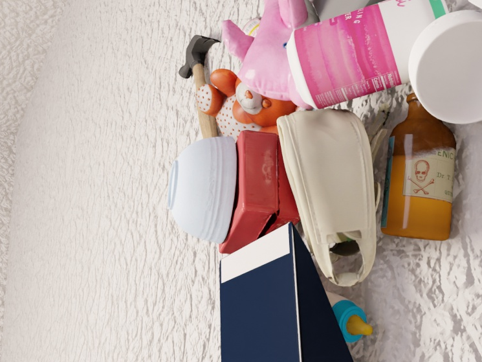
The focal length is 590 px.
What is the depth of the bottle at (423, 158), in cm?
59.7
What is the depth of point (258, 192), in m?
0.768
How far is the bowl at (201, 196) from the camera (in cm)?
80.9
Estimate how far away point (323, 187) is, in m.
0.572
